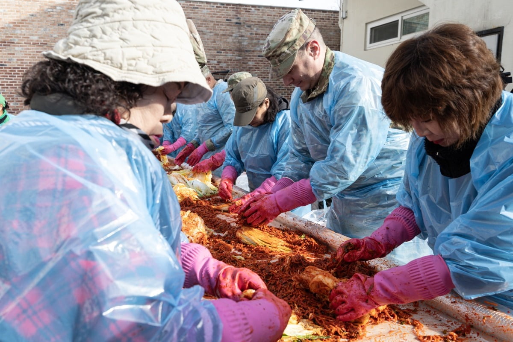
Q1. What is the distance between the camera and the blue plastic poncho sleeve located at [340, 130] (meters)?
A1. 1.82

Q2. What is the distance between the camera and the pink rubber glove located at [392, 287] (meters)?
A2. 1.32

Q3. What is the distance between the camera and the camouflage cap located at [287, 41] (meters)?
A3. 1.83

Q4. What is the distance between the camera and the person in blue plastic apron located at [333, 135] (meters)?
A4. 1.86

Q5. What is the distance between the camera and the surface at [166, 68] (meters)?
A5. 1.07

Q6. What is the distance between the camera and the surface at [499, 281] (meters)?
A6. 1.26

Q7. depth of the surface at [329, 94]
Measure in meters.
A7. 1.90

